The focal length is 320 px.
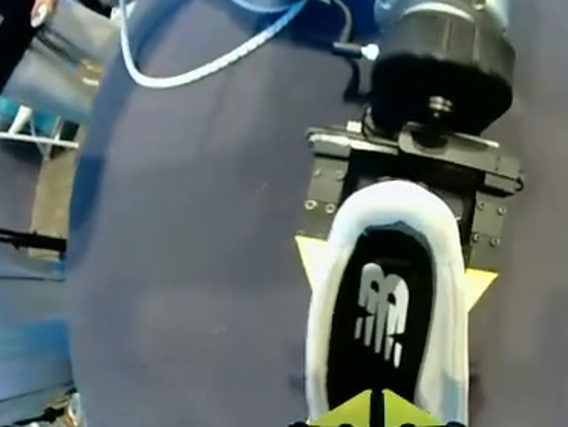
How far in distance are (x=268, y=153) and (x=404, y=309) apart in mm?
165

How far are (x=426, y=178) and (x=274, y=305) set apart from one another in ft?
0.461

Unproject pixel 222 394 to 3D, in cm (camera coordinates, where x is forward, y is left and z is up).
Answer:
(23.3, 5.9, -14.2)

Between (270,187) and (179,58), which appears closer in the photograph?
(270,187)

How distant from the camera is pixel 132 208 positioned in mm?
306

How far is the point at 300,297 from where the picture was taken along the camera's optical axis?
0.752 feet

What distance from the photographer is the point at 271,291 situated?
0.780 ft

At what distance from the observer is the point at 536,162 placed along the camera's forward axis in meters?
0.194

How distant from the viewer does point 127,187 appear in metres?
0.316

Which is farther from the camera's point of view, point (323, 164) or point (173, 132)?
point (173, 132)

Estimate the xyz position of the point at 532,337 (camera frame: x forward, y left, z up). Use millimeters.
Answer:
(166, -174, -85)

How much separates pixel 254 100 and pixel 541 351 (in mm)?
318

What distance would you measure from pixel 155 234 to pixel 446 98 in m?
0.259

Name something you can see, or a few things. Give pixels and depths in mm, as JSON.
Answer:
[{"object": "insole", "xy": [385, 314], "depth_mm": 171}]

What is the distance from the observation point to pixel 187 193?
28.5 cm

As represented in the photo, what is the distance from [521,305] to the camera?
175mm

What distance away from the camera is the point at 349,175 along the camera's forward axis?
7.96 inches
